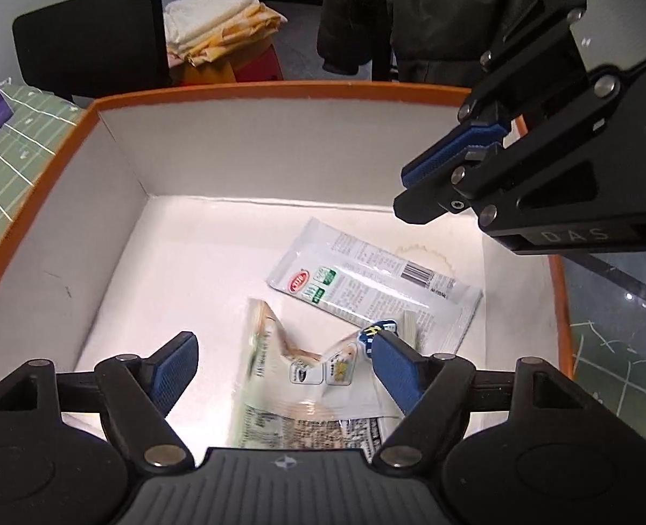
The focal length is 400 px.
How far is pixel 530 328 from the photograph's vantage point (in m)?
0.173

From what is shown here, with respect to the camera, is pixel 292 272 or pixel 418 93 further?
pixel 292 272

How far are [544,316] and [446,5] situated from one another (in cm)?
46.2

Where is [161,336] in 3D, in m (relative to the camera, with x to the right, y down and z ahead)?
(-0.116, 0.055, 0.273)

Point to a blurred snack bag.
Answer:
(299, 368)

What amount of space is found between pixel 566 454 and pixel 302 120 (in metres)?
0.240

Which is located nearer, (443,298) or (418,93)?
(418,93)

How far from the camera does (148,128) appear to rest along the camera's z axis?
27.1 cm

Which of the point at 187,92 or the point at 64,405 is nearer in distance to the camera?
the point at 64,405

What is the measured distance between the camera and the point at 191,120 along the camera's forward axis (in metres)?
0.262

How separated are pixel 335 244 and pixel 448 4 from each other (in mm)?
389

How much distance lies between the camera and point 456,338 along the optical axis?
9.80 inches

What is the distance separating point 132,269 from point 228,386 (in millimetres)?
133

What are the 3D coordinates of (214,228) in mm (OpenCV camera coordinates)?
(-89, -28, 321)

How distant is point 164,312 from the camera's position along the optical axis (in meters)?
0.283

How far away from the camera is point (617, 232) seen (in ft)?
0.244

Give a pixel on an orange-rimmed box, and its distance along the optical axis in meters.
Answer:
(29, 201), 0.205 meters

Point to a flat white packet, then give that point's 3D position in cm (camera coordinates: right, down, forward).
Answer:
(369, 282), at (3.1, 1.3, 27.1)

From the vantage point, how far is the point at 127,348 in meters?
0.269

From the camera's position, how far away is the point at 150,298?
29.0 cm
